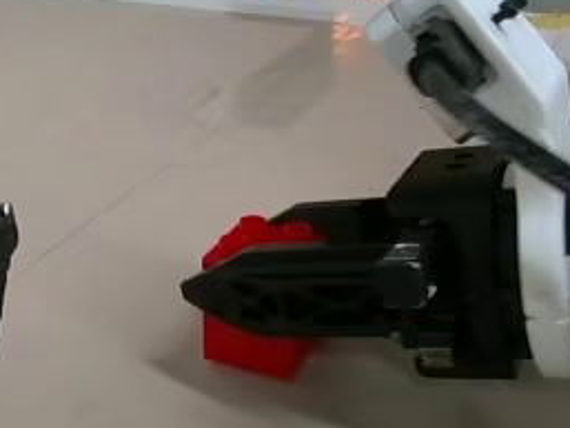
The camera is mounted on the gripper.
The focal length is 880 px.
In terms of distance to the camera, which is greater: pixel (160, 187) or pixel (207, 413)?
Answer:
pixel (160, 187)
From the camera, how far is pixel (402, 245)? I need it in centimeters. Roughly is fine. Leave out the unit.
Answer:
23
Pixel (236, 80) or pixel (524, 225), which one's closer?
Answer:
pixel (524, 225)
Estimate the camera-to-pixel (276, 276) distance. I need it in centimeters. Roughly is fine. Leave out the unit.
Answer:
25
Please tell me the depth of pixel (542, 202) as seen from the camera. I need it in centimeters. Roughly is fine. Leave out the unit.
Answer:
22
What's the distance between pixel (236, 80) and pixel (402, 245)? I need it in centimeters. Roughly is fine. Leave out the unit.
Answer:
32
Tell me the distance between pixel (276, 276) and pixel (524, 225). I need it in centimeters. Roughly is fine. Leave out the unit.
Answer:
7
